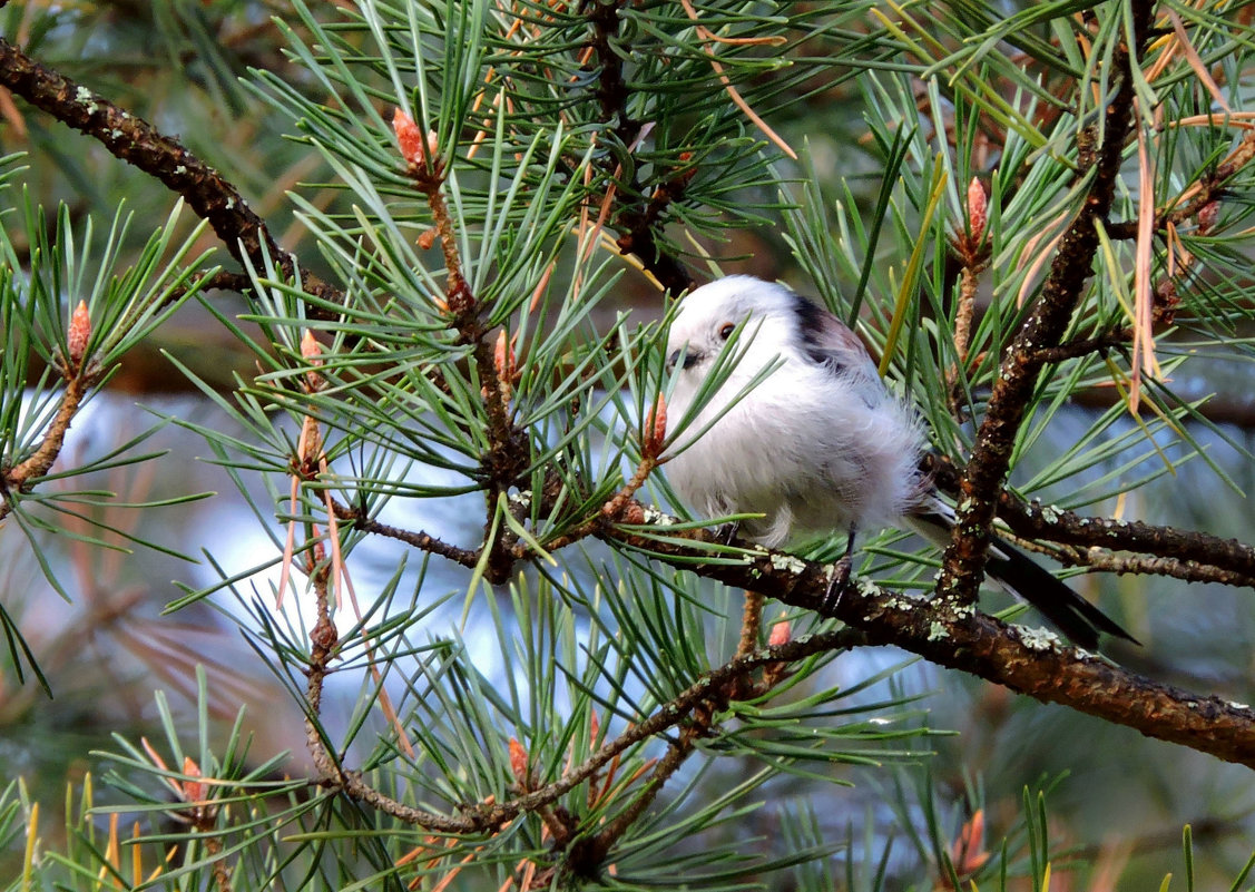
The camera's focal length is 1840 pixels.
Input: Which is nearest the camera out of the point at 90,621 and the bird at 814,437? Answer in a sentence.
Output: Between the point at 90,621 and the bird at 814,437, the one that comes first in depth is the bird at 814,437.
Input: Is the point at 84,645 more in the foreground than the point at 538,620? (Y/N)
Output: N
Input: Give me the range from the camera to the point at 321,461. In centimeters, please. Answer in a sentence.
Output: From the lens, the point at 321,461 is about 30.2 cm away.
